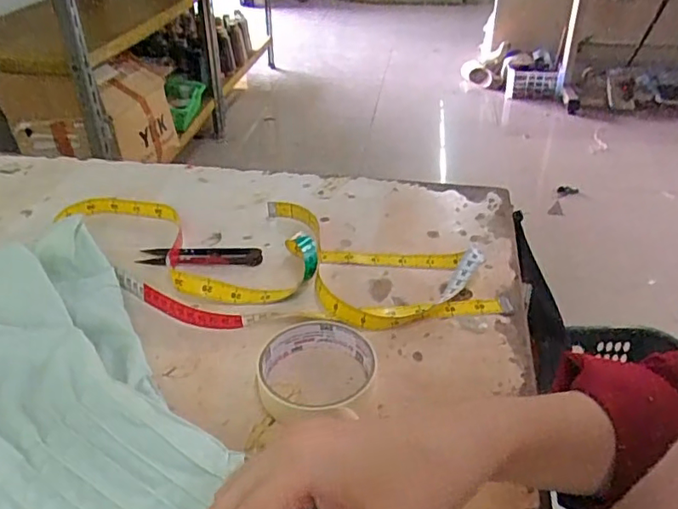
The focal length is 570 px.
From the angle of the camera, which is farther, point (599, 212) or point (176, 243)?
point (599, 212)

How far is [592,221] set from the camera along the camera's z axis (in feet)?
6.845

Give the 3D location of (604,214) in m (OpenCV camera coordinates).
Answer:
(0.965, -0.147, 2.088)

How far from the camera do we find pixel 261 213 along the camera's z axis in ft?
1.986

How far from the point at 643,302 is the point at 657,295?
53 mm

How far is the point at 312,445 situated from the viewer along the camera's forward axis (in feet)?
0.743

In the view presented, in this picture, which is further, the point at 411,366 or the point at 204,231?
the point at 204,231

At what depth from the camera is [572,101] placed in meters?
2.669

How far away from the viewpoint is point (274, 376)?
0.423 meters

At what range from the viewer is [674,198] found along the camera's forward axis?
6.899 feet

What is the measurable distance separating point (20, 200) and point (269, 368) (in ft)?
1.297

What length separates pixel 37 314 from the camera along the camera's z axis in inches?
17.56

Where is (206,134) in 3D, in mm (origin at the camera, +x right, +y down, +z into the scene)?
(-571, -514, 2472)

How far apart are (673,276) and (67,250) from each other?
2.214 meters

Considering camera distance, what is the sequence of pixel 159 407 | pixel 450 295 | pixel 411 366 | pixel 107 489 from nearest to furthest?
1. pixel 107 489
2. pixel 159 407
3. pixel 411 366
4. pixel 450 295

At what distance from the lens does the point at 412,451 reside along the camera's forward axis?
23.3 cm

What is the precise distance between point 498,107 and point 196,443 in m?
2.604

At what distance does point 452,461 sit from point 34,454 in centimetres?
25.9

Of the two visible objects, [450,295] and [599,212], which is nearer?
[450,295]

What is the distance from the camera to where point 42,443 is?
352 millimetres

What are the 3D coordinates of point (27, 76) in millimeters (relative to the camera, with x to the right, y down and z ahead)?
(-793, -454, 1462)

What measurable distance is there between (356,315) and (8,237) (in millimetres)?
382

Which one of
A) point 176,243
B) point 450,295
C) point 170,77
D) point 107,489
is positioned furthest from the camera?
point 170,77
